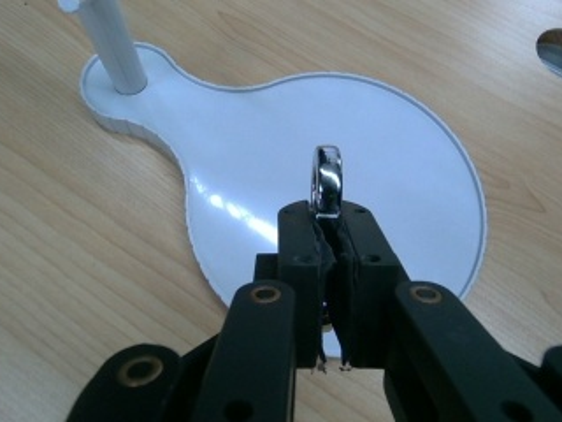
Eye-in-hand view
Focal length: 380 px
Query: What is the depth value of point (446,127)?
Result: approx. 232 millimetres
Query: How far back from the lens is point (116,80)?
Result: approx. 219 millimetres
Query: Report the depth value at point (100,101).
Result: approx. 227 millimetres
